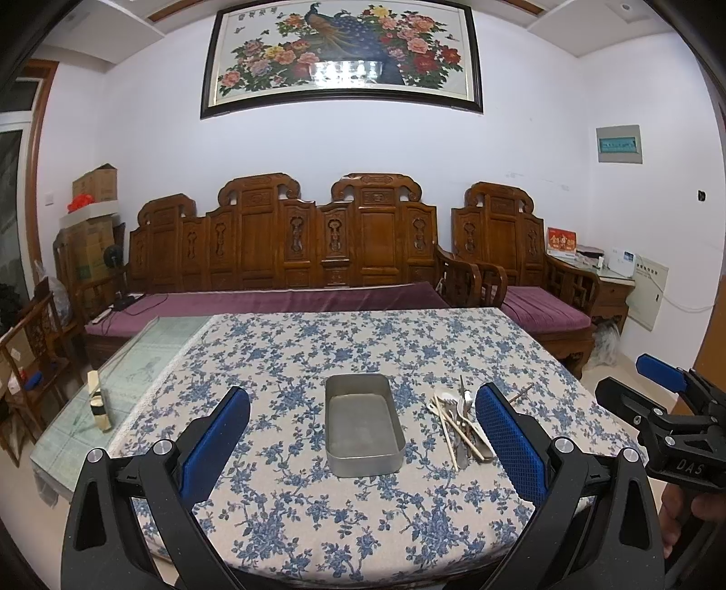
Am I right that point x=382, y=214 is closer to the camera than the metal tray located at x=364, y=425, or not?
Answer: No.
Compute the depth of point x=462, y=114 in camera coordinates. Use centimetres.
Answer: 136.7 cm.
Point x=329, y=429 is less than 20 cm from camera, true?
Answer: No.
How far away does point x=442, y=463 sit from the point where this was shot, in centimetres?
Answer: 39.9 cm.
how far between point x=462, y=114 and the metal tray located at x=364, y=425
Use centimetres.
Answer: 180.0 cm.
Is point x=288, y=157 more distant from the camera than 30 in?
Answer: Yes.
